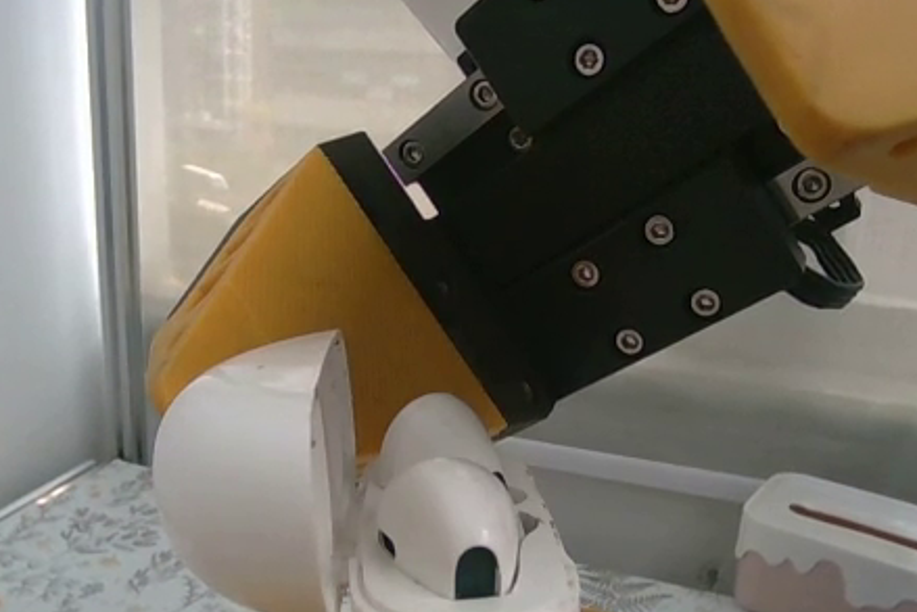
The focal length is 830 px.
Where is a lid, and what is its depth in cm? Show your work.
Position in the image: (253, 445)
Opposite edges: (253, 351), (253, 608)
Size in pixels = 608 - 351 = 257 px
Physical size ≈ 2.4 cm
Distance from the camera = focal length * physical size / size in pixels = 830 * 2.4 / 257 = 7.8 cm
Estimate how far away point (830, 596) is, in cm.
64.6
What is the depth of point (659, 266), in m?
0.142
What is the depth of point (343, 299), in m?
0.126
